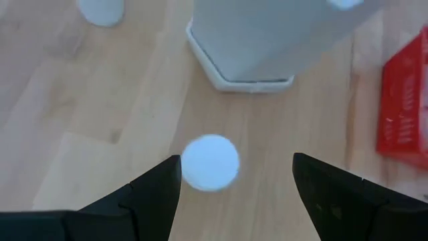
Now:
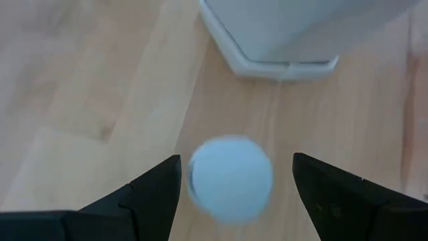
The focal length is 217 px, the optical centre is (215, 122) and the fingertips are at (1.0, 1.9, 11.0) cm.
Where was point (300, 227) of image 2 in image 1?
[269, 215]
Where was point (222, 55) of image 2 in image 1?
[206, 74]
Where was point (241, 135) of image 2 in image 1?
[222, 137]
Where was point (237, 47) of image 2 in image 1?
[216, 69]
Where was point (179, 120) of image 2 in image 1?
[173, 126]
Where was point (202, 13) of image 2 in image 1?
[189, 42]
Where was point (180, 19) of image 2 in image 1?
[172, 46]
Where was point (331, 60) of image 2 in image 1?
[288, 78]
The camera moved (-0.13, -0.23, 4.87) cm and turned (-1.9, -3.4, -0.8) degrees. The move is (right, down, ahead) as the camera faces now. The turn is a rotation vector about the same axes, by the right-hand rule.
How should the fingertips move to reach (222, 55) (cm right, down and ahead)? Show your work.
Match in image 1: (206, 74)
Lens distortion: small, but there's too little parallax to triangulate reliably
Depth ≈ 18.2 cm
Right of the camera = (x − centre x) × depth / focal length = (222 − 215) × 18.2 / 217 = 0.6 cm
Down from the camera = (y − centre y) × depth / focal length = (55 − 122) × 18.2 / 217 = -5.6 cm
From the fingertips = (right, down, depth) − fingertips = (0.6, -5.6, 18.2) − (1.0, 1.9, 11.0) = (-0.4, -7.5, 7.2) cm
Between the fingers? no
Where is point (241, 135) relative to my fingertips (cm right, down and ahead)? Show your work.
Match in image 1: (222, 137)
Lens distortion: small
Without the rotation = (222, 137) rotated by (1.9, 3.4, 0.8) degrees = (235, 130)
Parallax in x = 235 − 241 = -6 px, too small to triangulate
Depth ≈ 17.0 cm
Right of the camera = (x − centre x) × depth / focal length = (241 − 215) × 17.0 / 217 = 2.0 cm
Down from the camera = (y − centre y) × depth / focal length = (135 − 122) × 17.0 / 217 = 1.0 cm
From the fingertips = (right, down, depth) − fingertips = (2.0, 1.0, 17.0) − (1.0, 1.9, 11.0) = (1.0, -0.9, 6.0) cm
Between the fingers? no
